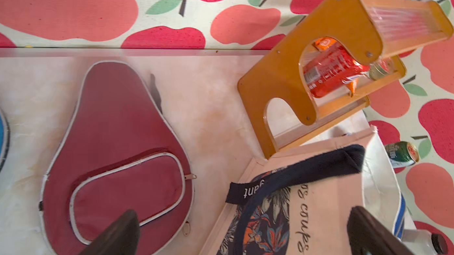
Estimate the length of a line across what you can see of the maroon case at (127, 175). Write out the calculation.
Real size ≈ 19.9 cm
Opposite edges: (59, 148), (191, 201)
Size in pixels = √((191 − 59)² + (201 − 148)²) = 142 px
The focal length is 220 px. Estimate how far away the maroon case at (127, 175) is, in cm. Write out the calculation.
Depth = focal length × real size ÷ size in pixels = 220 × 19.9 ÷ 142 = 30.8 cm
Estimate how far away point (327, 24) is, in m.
0.325
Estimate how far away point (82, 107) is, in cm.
32.1
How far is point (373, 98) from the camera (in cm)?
83.0
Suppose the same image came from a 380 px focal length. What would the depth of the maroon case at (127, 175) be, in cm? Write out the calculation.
Depth = focal length × real size ÷ size in pixels = 380 × 19.9 ÷ 142 = 53.3 cm
